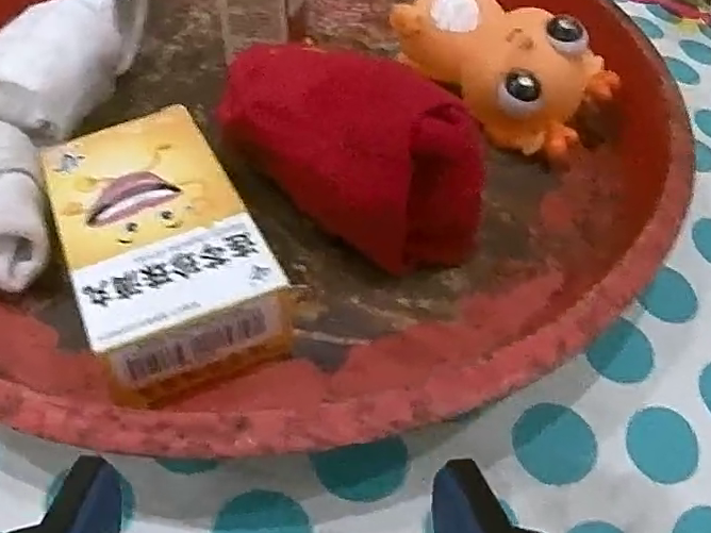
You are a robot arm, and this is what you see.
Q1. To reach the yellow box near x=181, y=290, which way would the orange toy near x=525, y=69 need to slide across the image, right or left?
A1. left

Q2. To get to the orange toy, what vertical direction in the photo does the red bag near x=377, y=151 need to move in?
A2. up

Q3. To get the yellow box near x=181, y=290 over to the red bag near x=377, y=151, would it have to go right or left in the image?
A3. right

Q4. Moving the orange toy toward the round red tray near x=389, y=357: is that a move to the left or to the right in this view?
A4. left

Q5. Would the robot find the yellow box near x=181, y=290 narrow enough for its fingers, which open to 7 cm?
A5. yes

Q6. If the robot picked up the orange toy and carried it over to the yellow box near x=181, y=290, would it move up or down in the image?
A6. down

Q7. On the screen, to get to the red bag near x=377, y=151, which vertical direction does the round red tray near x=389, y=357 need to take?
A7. up

